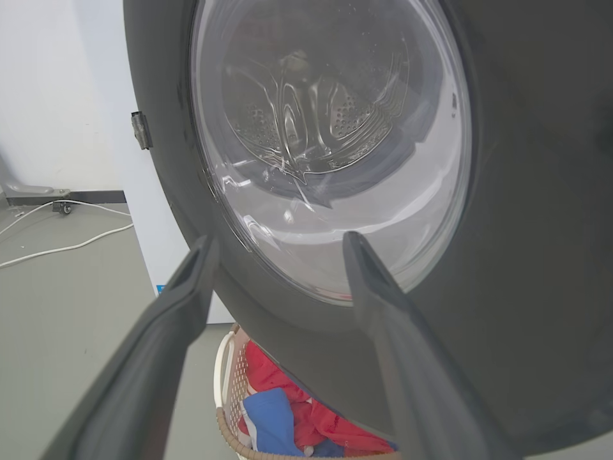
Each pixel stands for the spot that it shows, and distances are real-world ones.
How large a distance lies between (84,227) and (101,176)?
190 mm

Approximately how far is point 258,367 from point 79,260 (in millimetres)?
680

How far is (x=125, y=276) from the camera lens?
816 mm

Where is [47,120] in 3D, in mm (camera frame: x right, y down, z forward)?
(-816, -345, 923)

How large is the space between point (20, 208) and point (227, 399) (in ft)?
3.812

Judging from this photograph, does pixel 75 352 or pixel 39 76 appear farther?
pixel 39 76

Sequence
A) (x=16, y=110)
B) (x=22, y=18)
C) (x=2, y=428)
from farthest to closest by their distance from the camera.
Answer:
1. (x=16, y=110)
2. (x=22, y=18)
3. (x=2, y=428)

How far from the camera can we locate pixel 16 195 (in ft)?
3.368

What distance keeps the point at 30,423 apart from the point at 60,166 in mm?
833

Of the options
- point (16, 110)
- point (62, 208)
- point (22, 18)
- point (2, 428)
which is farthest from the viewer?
point (62, 208)

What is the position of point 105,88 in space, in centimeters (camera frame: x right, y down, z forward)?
(-25.8, -18.2, 38.2)

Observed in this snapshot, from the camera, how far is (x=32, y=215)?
1.047 metres

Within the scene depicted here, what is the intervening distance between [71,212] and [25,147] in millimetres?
250

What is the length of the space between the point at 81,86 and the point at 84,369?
78.8 centimetres

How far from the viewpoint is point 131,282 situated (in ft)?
2.626

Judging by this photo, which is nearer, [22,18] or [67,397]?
[67,397]

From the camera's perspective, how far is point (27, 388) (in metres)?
0.557

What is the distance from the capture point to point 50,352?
623 mm

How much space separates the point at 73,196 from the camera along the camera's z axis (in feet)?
3.528

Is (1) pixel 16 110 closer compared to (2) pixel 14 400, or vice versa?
(2) pixel 14 400

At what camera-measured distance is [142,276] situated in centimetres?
81.5

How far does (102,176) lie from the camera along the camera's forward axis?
1.048 metres

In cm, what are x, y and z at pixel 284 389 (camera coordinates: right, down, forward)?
(-3.5, 24.7, 48.9)
